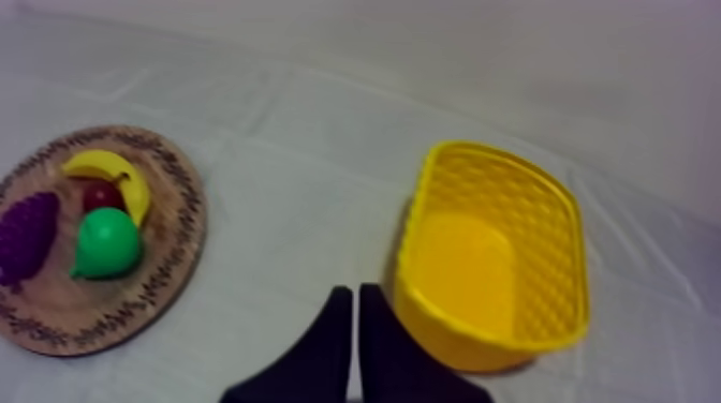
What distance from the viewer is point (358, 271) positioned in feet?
1.34

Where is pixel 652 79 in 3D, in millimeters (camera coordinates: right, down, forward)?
(406, -179, 485)

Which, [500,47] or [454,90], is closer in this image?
[500,47]

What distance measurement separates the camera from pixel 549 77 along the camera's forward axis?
1.760ft

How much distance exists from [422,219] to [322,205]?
0.357ft

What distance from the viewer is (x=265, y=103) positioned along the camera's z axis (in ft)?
1.74

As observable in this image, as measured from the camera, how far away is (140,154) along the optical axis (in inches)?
16.61

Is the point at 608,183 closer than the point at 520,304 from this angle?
No

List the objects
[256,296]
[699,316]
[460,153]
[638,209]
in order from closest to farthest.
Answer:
[256,296] → [460,153] → [699,316] → [638,209]

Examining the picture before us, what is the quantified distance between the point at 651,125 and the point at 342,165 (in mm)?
475

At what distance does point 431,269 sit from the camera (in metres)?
0.42

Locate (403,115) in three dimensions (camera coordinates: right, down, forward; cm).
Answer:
(4.4, -12.3, 57.6)

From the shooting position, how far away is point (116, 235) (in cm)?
32.1

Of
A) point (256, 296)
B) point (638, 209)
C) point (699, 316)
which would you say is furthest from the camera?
point (638, 209)

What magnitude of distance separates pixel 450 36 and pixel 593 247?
34.7 centimetres

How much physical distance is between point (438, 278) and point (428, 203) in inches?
3.22

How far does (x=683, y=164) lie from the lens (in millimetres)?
553

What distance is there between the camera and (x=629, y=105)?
524 mm

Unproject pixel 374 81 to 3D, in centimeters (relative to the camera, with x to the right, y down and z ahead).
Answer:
(0.4, -18.1, 60.5)

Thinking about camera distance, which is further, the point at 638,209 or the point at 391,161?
the point at 638,209

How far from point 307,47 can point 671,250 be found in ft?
2.14

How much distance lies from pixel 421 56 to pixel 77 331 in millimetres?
541

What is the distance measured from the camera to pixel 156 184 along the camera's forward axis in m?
0.41
